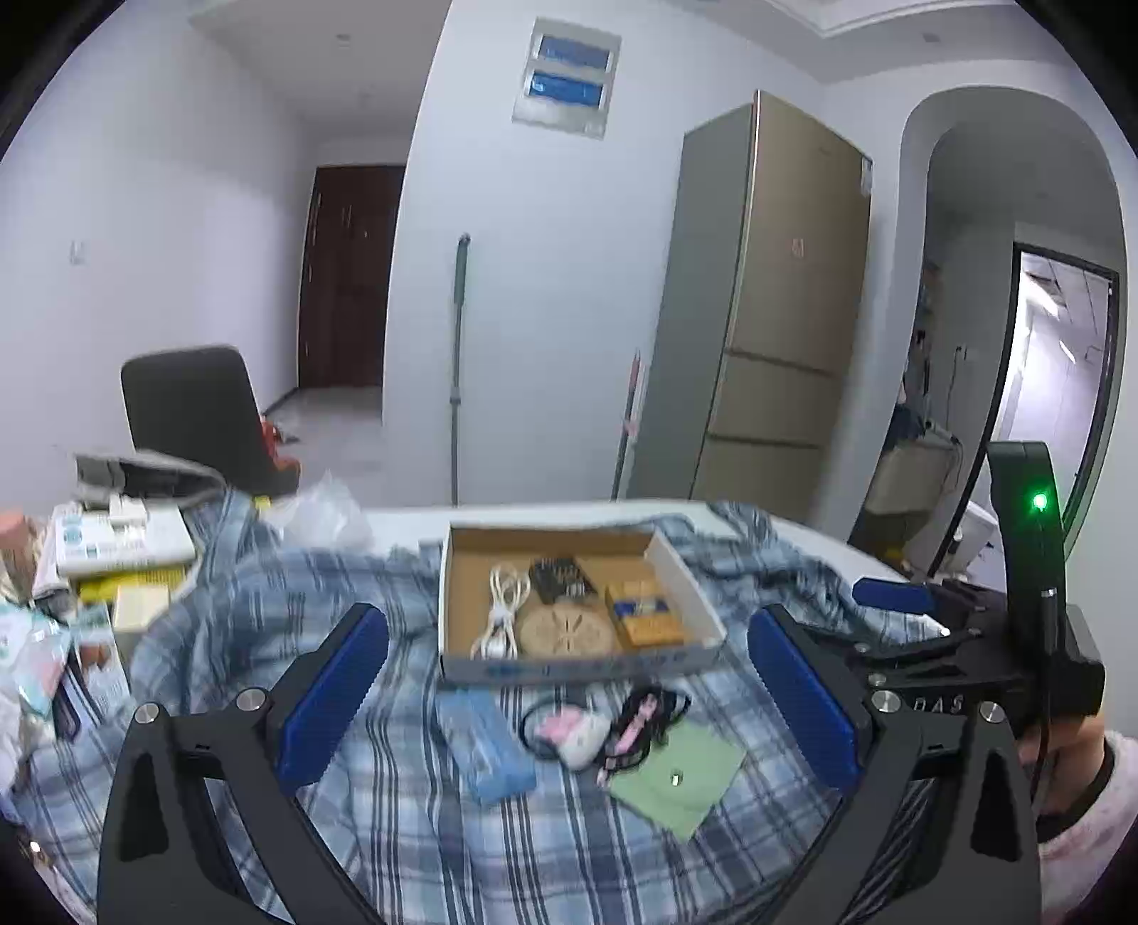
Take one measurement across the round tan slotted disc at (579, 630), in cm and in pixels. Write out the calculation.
Real size ≈ 8.4 cm
Opposite edges: (517, 630), (614, 630)
Size in the image = 614 - 517 = 97 px
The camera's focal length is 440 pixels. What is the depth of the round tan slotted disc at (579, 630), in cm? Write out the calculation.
Distance = focal length * real size / size in the image = 440 * 8.4 / 97 = 38.1 cm
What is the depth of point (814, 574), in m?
0.453
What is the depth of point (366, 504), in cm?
197.9
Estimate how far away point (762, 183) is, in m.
0.891
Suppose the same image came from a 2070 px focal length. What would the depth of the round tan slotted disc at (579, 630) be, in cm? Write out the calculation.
Distance = focal length * real size / size in the image = 2070 * 8.4 / 97 = 179.3 cm
